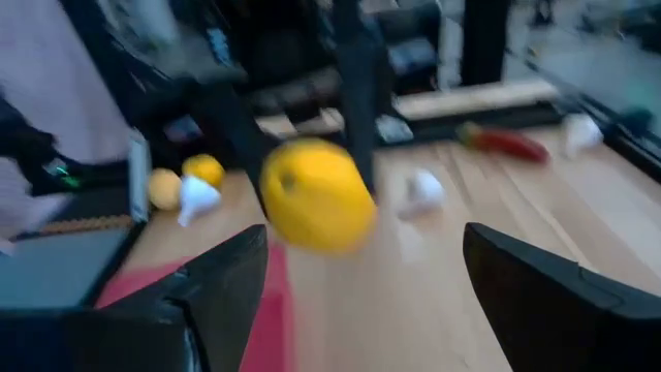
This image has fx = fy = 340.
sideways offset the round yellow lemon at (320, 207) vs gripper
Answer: Left by 14 millimeters
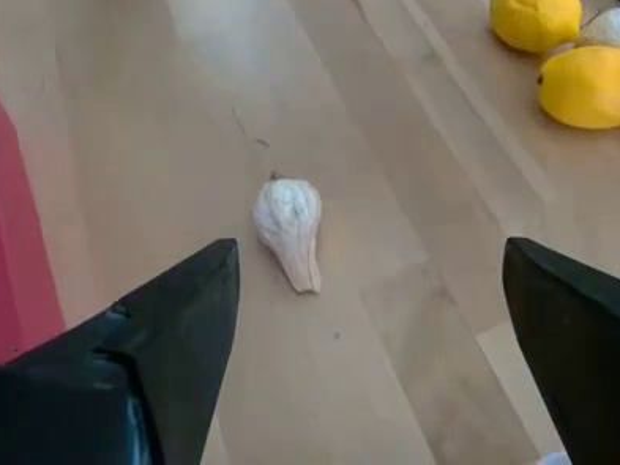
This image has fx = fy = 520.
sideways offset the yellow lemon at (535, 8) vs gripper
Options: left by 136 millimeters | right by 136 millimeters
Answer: right by 136 millimeters
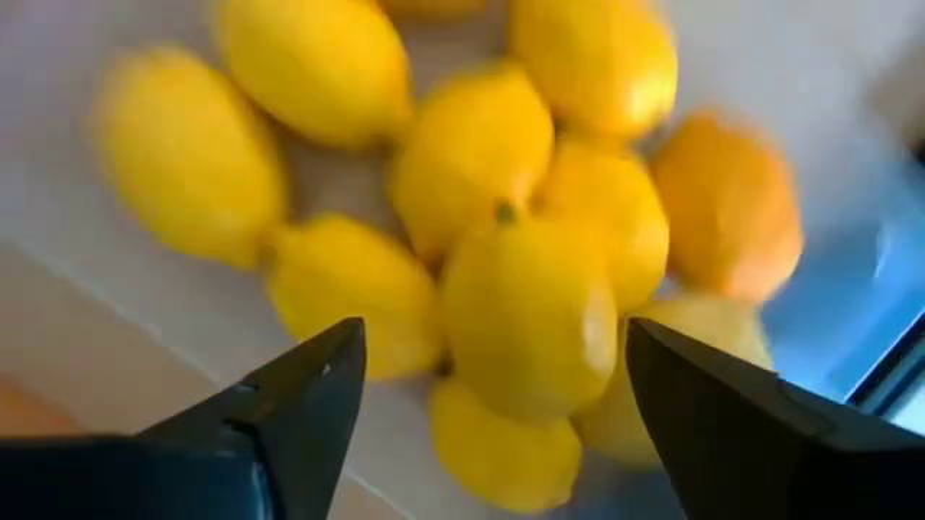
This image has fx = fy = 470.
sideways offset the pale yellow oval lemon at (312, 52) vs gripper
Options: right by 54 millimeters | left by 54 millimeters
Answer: left by 54 millimeters
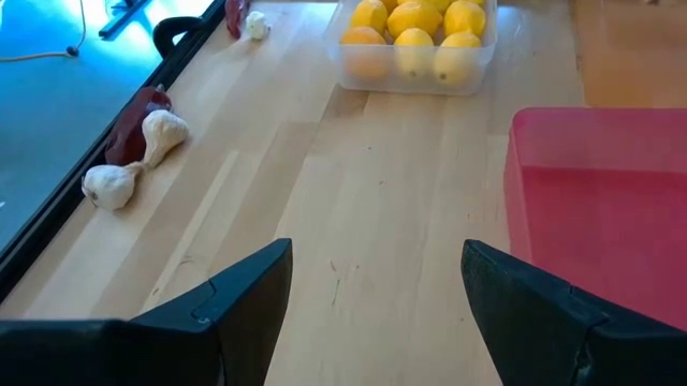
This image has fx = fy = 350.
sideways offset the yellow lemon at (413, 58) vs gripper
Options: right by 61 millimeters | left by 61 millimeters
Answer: right by 61 millimeters
